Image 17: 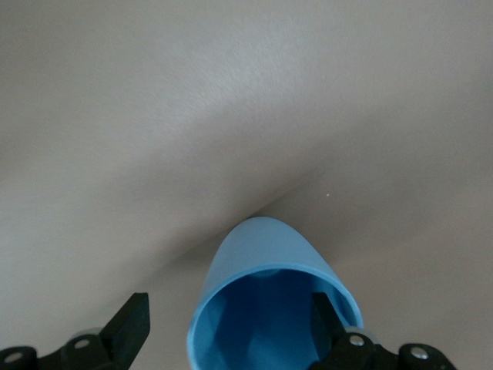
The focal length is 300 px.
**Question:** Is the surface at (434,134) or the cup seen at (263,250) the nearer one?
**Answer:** Between the surface at (434,134) and the cup seen at (263,250), the one closer to the camera is the cup seen at (263,250).

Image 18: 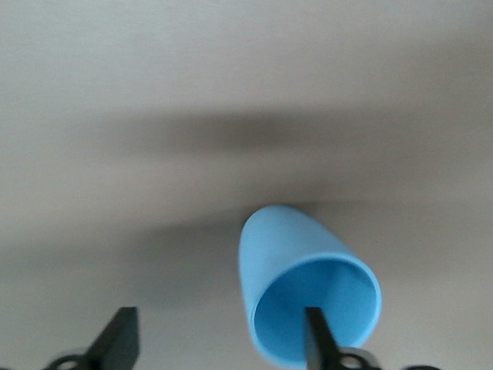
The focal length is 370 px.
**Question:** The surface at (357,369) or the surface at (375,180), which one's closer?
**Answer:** When the surface at (375,180) and the surface at (357,369) are compared by distance to the camera, the closer is the surface at (357,369).

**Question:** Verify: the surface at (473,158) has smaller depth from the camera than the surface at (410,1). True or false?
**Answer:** False

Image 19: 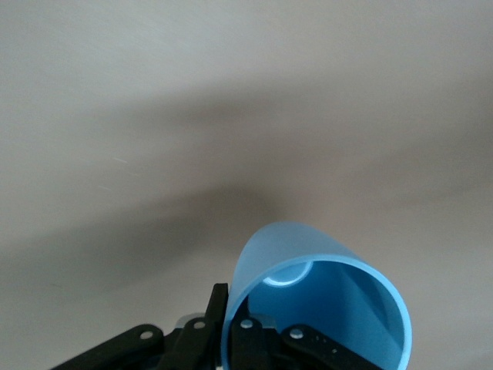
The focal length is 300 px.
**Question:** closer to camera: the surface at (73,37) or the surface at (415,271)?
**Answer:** Between the surface at (73,37) and the surface at (415,271), the one that comes first in depth is the surface at (73,37).

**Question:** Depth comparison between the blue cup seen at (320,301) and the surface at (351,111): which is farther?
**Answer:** Out of the blue cup seen at (320,301) and the surface at (351,111), the one further from the camera is the surface at (351,111).

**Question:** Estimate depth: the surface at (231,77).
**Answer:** In this image, the depth of the surface at (231,77) is roughly 24.6cm.

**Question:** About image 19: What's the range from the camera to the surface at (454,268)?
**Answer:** The surface at (454,268) lies at roughly 38.1cm from the camera.

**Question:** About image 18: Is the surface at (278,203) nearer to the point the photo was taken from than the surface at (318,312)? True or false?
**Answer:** False

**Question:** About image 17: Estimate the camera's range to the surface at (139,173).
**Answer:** Measured from the camera, the surface at (139,173) is 20.9cm away.

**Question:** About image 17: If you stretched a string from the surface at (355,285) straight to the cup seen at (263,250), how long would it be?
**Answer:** The distance of the surface at (355,285) from the cup seen at (263,250) is about 11.4cm.

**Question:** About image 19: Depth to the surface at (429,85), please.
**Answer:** The surface at (429,85) is at a depth of 27.8cm.

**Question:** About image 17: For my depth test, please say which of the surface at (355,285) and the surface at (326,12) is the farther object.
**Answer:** In terms of distance to the camera, between the surface at (355,285) and the surface at (326,12) the larger belongs to the surface at (355,285).

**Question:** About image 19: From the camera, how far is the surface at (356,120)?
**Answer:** From the lens, the surface at (356,120) is about 28.0cm away.

